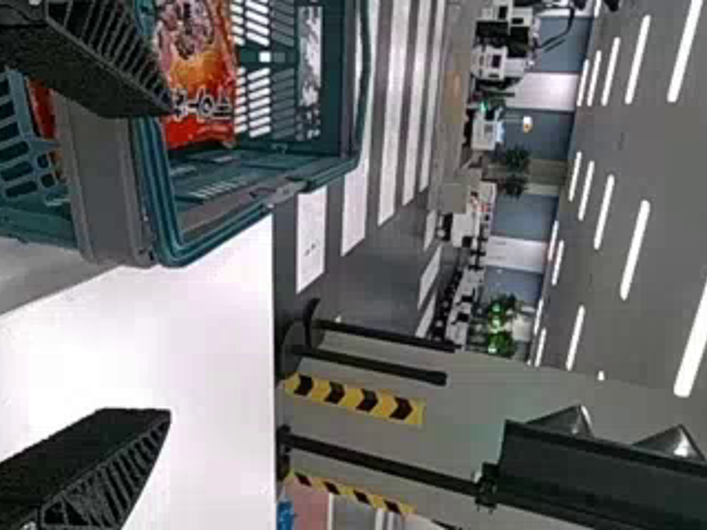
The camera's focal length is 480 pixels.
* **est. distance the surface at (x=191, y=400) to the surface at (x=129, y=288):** 0.2 meters
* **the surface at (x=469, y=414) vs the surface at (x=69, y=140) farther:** the surface at (x=469, y=414)
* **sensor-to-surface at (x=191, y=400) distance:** 0.5 meters
